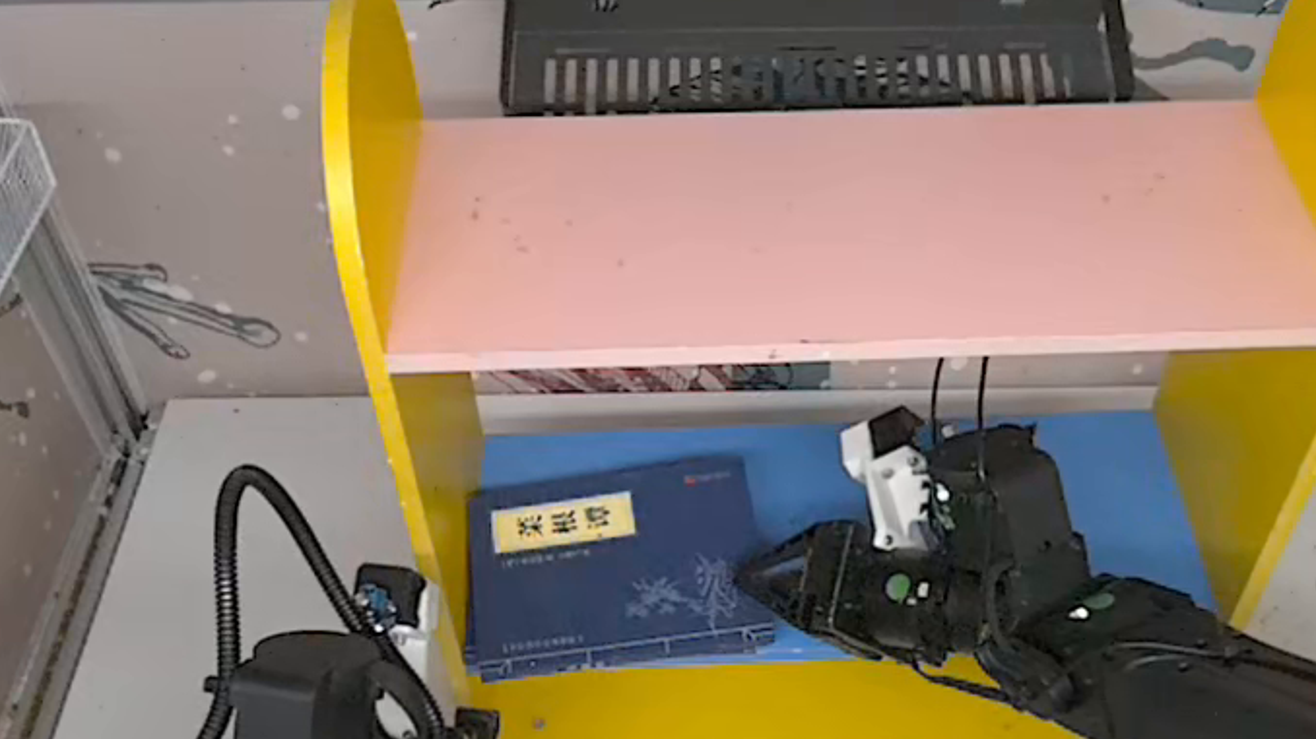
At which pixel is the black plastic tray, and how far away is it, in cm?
(627, 53), 95.5 cm
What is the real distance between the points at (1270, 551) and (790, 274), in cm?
34.1
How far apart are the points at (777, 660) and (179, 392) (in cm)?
66.3
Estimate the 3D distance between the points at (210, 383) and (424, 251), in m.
0.585
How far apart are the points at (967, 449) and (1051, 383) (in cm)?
53.8
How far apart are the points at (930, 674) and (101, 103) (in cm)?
73.4
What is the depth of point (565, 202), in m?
0.765
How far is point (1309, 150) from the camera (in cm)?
80.0
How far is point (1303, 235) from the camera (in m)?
0.760
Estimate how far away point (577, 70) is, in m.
0.952
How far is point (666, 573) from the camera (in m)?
0.899
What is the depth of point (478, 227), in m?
0.756
